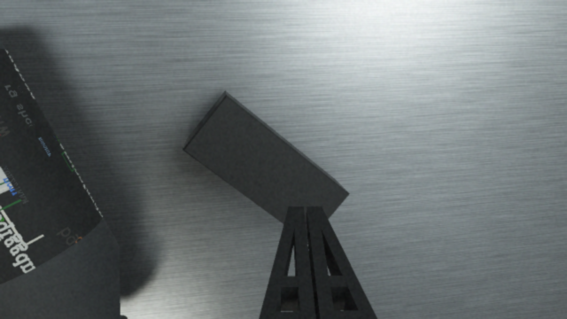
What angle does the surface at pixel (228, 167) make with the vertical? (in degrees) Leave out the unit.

90

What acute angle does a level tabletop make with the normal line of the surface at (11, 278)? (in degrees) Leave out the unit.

88

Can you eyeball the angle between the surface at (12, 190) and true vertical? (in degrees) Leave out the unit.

55

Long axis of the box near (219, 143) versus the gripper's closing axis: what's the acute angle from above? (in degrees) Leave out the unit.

40

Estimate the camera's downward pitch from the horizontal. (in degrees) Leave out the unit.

74

